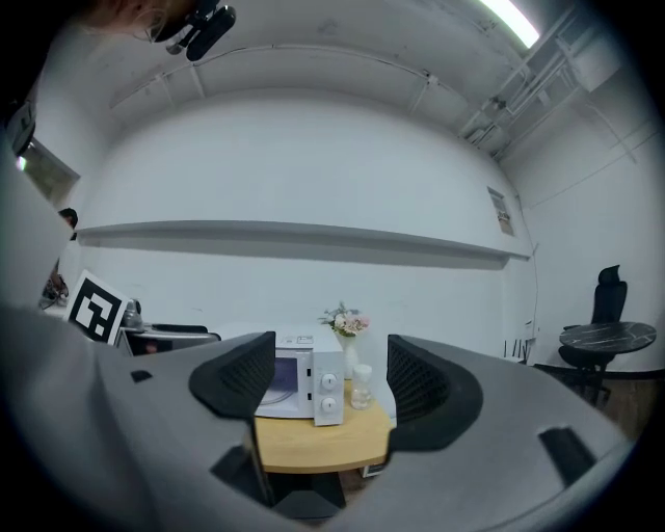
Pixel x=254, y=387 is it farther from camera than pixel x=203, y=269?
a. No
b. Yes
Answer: a
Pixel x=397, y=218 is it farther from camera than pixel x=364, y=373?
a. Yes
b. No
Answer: a
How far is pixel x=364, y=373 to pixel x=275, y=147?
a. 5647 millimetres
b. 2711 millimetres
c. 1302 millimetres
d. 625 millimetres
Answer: c
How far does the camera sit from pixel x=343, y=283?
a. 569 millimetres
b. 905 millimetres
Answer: b
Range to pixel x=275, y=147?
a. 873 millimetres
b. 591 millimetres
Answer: a
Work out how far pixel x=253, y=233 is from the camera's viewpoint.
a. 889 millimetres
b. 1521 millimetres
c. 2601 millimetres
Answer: a
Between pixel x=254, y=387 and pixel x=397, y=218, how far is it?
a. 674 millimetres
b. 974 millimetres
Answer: b
